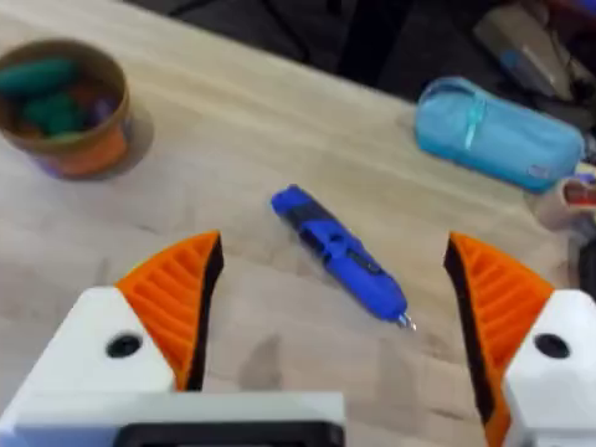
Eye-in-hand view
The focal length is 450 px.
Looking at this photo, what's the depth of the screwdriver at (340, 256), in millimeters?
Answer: about 505 mm
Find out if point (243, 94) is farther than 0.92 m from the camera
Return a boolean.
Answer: false
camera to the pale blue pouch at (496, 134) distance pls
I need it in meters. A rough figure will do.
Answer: about 0.59 m
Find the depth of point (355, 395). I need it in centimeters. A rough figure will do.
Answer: about 50 cm
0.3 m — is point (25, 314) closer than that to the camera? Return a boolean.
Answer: false
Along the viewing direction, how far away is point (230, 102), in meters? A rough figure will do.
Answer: about 0.63 m
